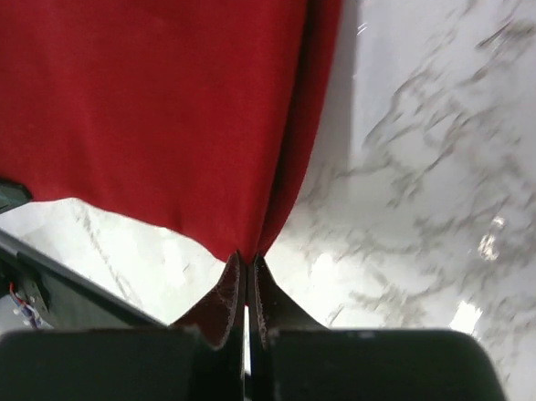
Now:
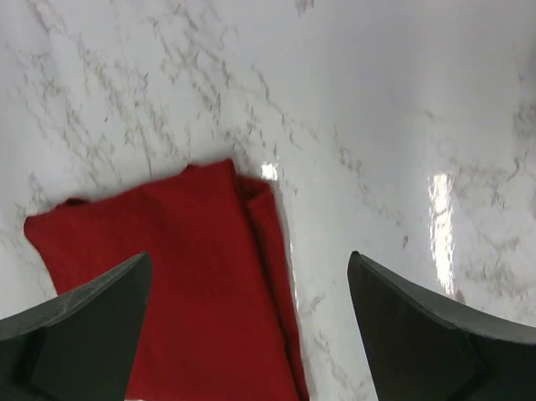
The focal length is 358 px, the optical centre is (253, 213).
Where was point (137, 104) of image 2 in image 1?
out of view
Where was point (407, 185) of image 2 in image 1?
out of view
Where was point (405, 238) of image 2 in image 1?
out of view
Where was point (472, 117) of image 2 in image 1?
out of view
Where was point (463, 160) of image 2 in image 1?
out of view
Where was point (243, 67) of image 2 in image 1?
out of view
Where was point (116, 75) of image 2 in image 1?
out of view
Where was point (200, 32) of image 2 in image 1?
out of view
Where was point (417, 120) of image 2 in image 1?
out of view
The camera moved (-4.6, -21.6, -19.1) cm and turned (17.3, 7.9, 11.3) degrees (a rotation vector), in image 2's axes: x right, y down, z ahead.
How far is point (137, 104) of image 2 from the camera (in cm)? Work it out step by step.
Same point in image 1: out of view, so can't triangulate
Estimated depth ~ 29.8 cm
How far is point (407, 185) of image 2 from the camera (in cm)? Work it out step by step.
Same point in image 1: out of view, so can't triangulate
Estimated depth ~ 24.0 cm
